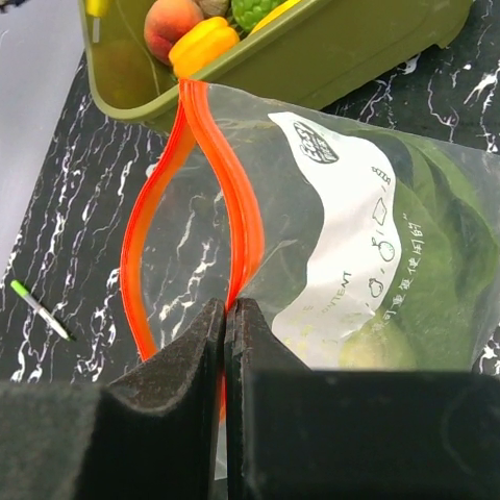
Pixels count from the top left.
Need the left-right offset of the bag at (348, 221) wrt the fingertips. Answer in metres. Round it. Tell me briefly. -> 0.05 metres right or so.
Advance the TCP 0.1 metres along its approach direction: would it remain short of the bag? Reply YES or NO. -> NO
